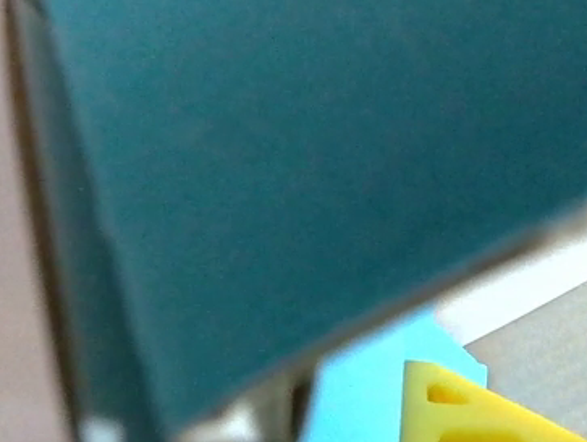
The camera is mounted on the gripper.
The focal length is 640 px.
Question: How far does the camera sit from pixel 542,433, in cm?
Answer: approximately 7.1cm

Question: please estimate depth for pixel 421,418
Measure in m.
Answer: approximately 0.075m

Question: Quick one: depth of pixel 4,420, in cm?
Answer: approximately 18.0cm

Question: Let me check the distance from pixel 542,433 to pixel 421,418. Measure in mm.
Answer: approximately 14mm

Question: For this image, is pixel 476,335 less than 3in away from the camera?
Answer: no

